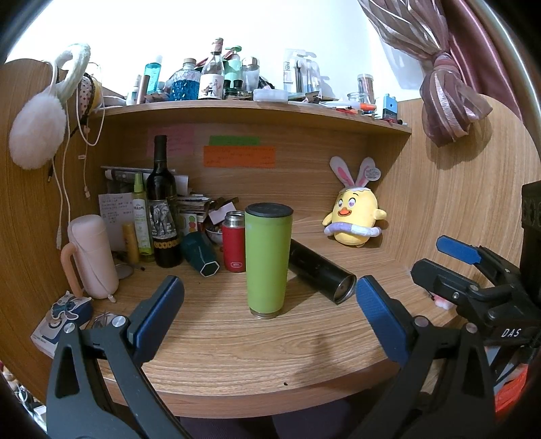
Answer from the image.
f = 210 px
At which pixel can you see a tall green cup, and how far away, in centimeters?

column 266, row 261, 28.1 centimetres

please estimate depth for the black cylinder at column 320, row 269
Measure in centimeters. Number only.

37.5

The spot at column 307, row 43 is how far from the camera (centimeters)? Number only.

51.3

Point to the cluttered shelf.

column 257, row 107

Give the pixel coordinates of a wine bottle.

column 163, row 209

